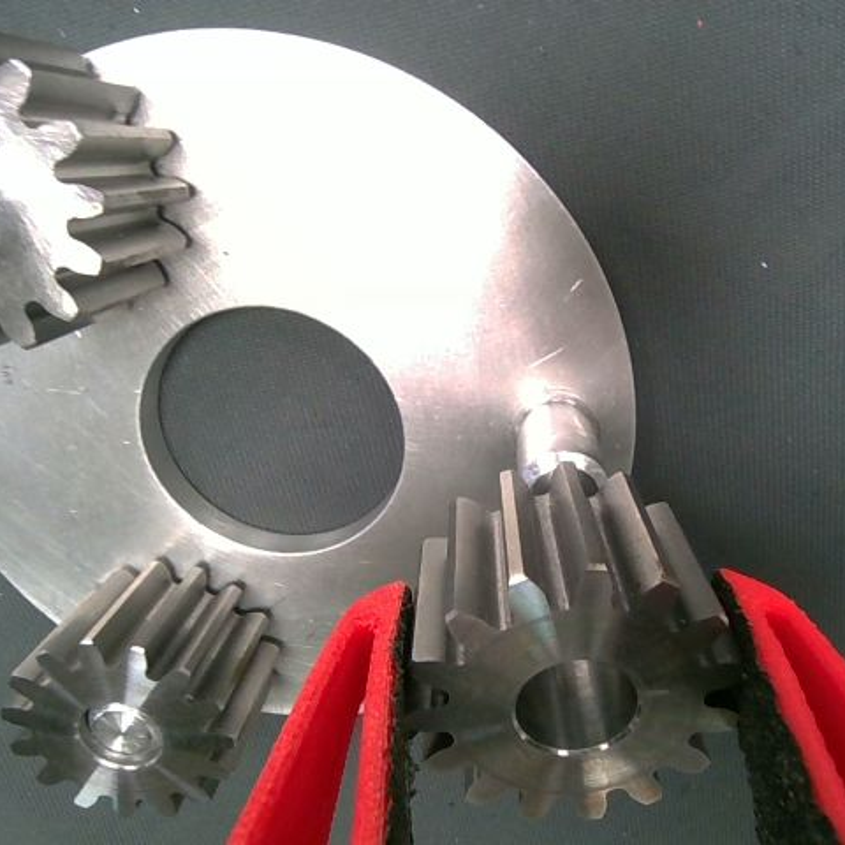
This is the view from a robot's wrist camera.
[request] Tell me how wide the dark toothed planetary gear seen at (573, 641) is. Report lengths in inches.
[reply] Roughly 1.5 inches.
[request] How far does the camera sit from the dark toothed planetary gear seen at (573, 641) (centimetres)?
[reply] Roughly 8.0 centimetres.
